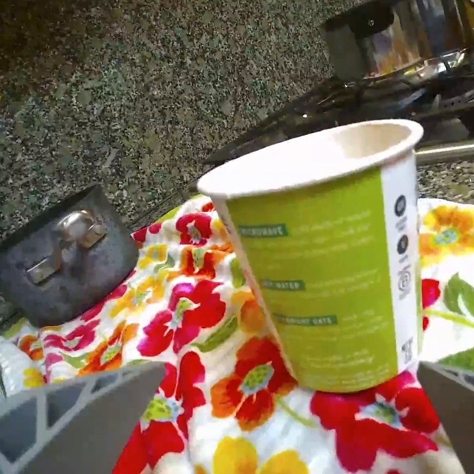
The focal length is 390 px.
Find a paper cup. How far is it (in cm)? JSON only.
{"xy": [317, 210], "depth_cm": 11.9}
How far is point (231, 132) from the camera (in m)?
0.749
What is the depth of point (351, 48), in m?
0.436
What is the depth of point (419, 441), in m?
0.133
